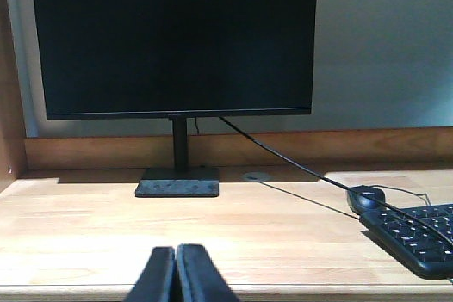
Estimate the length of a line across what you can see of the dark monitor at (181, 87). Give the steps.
Actual span ≈ 52.7 cm
Edges: (42, 87), (312, 87)
Apparent span = 312 − 42 = 270 px
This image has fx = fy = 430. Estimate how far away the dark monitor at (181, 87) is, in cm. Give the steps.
Distance = focal length × actual span / apparent span = 430 × 52.7 / 270 = 83.9 cm
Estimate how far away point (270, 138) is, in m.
1.016
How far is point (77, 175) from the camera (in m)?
1.007
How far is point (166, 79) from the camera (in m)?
0.839
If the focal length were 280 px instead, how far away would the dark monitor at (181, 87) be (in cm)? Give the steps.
Distance = focal length × actual span / apparent span = 280 × 52.7 / 270 = 54.7 cm
